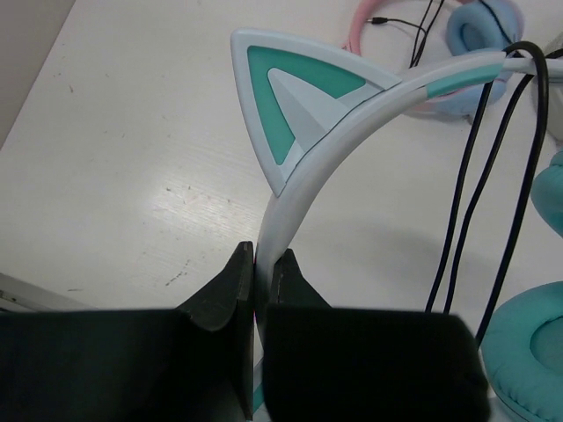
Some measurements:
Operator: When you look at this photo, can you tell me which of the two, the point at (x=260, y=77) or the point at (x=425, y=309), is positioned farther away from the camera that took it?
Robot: The point at (x=425, y=309)
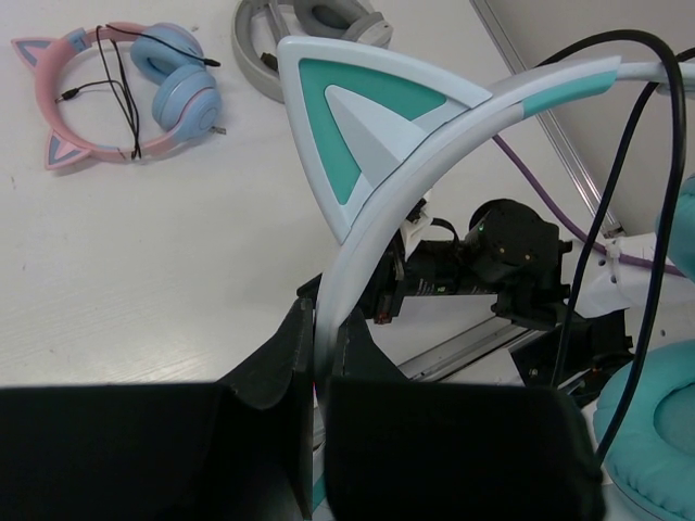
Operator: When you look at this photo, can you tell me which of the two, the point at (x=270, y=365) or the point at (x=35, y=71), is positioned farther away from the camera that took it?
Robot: The point at (x=35, y=71)
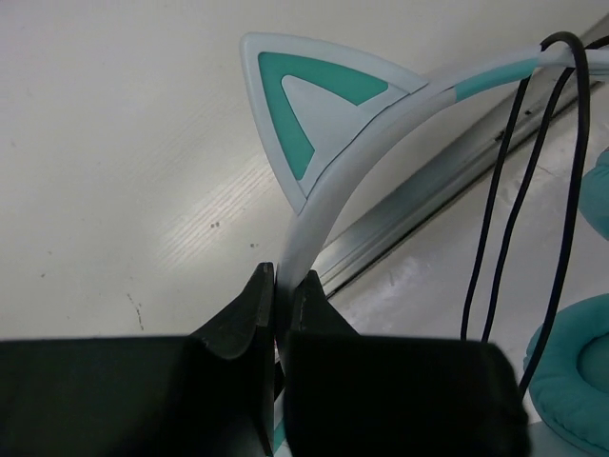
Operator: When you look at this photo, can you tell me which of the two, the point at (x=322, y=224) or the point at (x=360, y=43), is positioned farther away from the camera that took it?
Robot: The point at (x=360, y=43)
